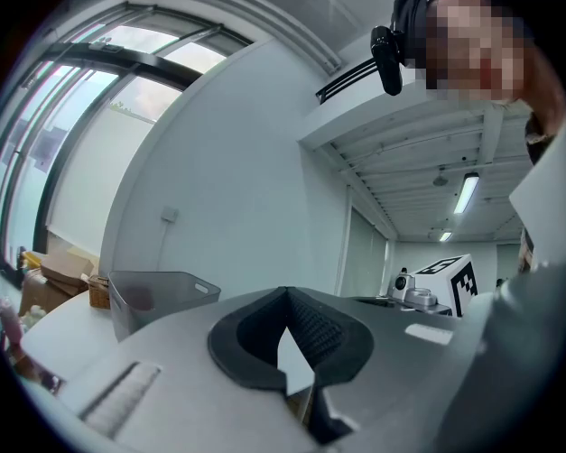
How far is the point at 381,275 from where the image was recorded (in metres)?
3.925

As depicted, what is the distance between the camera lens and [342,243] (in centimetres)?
191.7

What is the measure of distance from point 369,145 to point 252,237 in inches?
70.67

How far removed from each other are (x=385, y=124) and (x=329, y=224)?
1.376m

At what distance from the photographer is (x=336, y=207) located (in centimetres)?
182.3

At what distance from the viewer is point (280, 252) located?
4.005 feet

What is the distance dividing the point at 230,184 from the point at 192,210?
1.083 feet

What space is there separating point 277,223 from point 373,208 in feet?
7.990

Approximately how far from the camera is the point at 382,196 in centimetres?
240.7

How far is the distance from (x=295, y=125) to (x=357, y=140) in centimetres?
80.2

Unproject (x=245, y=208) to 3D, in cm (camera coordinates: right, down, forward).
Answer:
(-29.3, -14.2, 102.2)

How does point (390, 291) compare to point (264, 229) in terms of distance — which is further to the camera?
point (390, 291)

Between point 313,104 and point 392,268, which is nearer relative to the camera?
point 313,104

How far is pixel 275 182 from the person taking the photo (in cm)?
120.0

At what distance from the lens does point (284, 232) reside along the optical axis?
4.120 ft

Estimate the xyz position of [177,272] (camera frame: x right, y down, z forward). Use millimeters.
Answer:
(-493, 215, 530)

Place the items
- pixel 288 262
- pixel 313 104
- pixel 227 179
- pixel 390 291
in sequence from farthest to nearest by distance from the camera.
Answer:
pixel 390 291 → pixel 313 104 → pixel 288 262 → pixel 227 179

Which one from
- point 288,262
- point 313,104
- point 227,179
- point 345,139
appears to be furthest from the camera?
point 313,104

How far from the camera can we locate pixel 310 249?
1476 mm

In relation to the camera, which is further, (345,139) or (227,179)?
(345,139)

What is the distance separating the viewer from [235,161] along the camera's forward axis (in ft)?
3.174

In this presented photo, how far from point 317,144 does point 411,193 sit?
2179mm

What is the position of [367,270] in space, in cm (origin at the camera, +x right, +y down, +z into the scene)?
(213.7, 112.4, 301.7)
